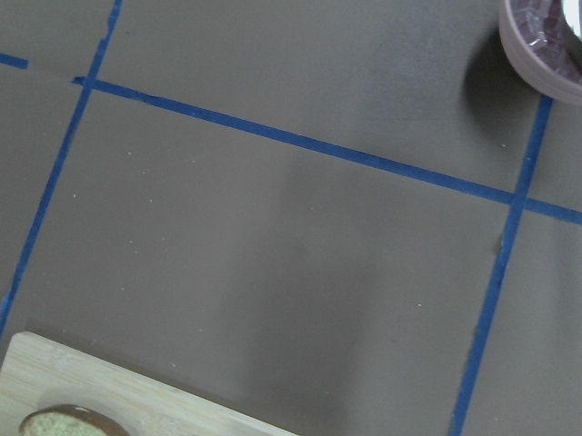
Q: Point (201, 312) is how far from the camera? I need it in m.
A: 0.370 meters.
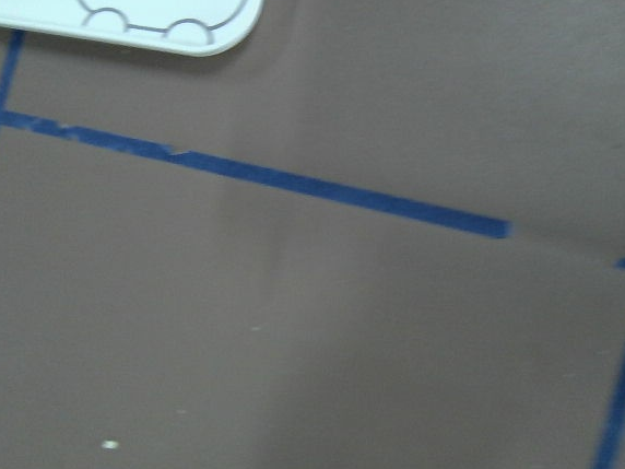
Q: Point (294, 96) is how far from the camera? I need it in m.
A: 0.288 meters.
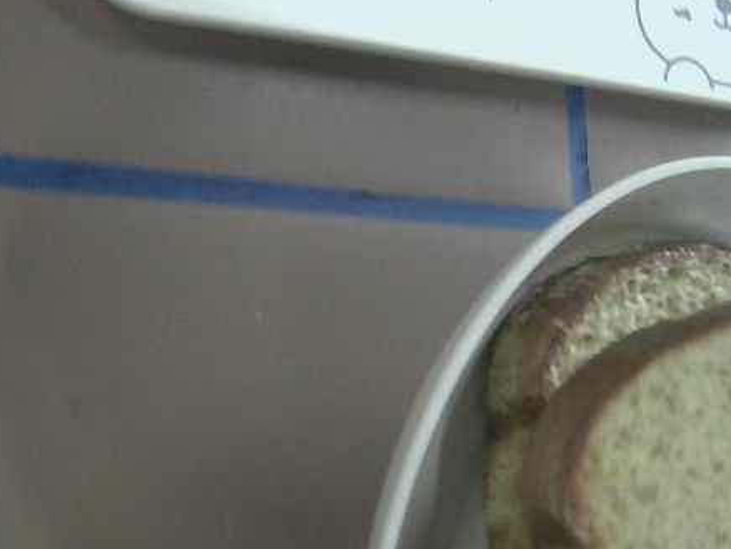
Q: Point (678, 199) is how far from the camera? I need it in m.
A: 0.198 meters.
